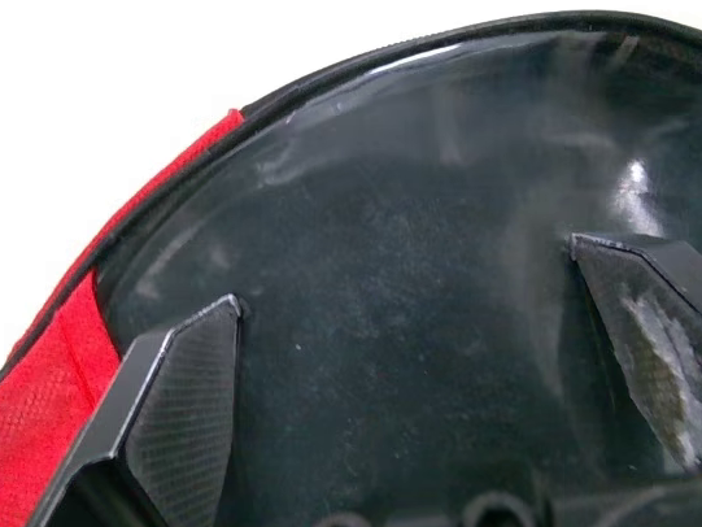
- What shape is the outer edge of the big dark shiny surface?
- Its outer edge is a smooth, rounded curve.
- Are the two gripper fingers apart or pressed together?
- Spread apart
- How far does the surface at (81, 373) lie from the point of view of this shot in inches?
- 4.0 inches
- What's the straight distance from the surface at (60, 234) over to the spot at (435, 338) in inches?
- 3.7 inches
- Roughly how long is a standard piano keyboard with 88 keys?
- About 1.2 metres
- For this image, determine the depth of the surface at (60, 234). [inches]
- 4.9 inches
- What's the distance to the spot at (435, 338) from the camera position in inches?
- 4.1 inches
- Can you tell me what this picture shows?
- Two black gripper fingers are seen over a glossy dark surface with a curved black rim, with some red fabric at the left and a plain white background.
